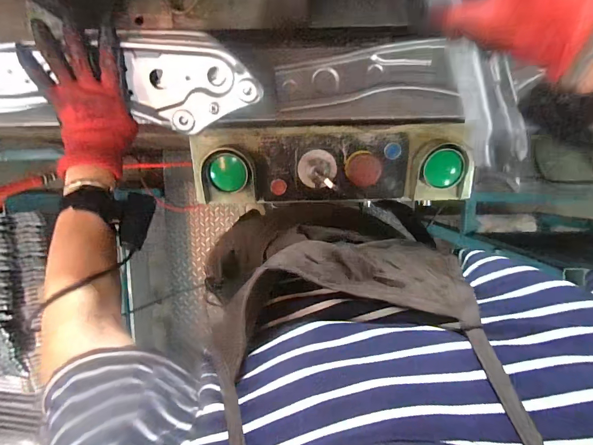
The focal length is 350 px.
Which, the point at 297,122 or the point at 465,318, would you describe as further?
the point at 297,122

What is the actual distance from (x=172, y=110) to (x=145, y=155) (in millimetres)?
898

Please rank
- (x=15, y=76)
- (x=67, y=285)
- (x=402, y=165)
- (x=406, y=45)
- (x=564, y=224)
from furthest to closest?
(x=564, y=224) → (x=402, y=165) → (x=406, y=45) → (x=15, y=76) → (x=67, y=285)

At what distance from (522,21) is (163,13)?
0.487 metres

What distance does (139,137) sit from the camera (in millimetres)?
1258

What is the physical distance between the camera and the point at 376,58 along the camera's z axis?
1.846 ft

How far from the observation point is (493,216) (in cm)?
161.6

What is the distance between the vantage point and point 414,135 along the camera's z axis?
1.967 ft

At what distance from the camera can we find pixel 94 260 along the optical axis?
388 mm

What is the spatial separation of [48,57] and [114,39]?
82 mm

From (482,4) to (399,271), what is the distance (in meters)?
0.220

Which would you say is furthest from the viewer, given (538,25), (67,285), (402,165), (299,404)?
(402,165)

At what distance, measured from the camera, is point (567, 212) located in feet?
4.994

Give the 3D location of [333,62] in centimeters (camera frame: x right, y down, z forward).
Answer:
(6.0, -25.8, 56.3)

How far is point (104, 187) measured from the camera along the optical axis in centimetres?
42.2

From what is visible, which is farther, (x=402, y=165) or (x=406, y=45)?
(x=402, y=165)

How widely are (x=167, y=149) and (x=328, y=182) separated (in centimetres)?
93.0

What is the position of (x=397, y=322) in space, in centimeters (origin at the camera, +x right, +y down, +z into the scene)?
(7.3, 7.3, 25.3)

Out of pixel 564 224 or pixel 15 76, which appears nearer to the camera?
pixel 15 76

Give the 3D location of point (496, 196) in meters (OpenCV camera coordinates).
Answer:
(0.955, -0.126, 1.660)

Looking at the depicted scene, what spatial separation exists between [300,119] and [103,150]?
302 mm

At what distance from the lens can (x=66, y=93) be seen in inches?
17.17

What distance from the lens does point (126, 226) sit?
437mm
